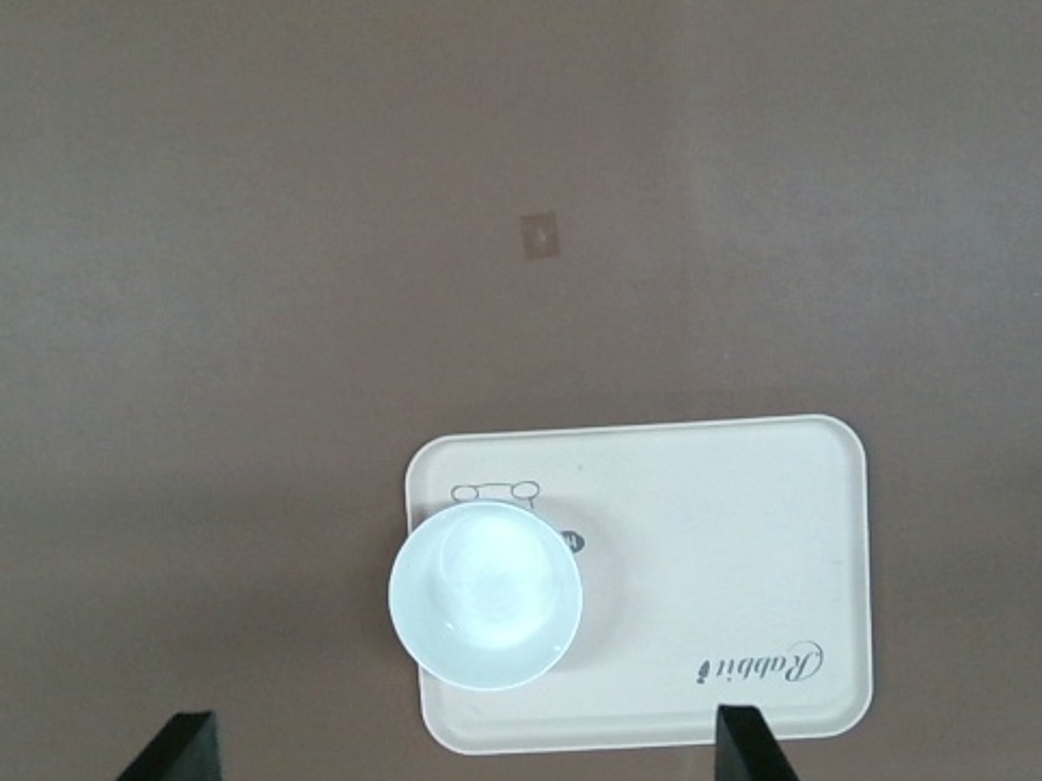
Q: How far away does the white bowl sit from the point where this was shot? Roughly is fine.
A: Around 22in
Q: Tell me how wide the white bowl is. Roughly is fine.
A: Around 5in
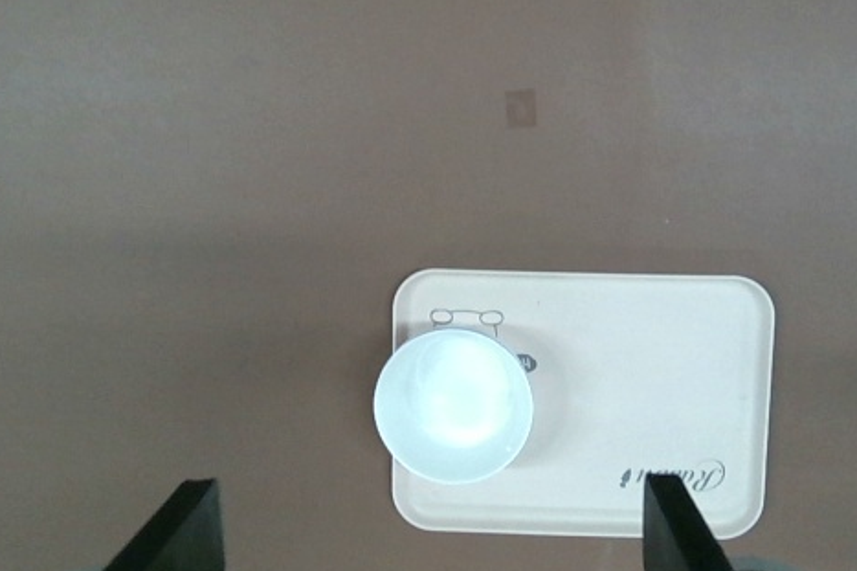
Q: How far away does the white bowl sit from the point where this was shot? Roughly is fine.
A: Around 22in
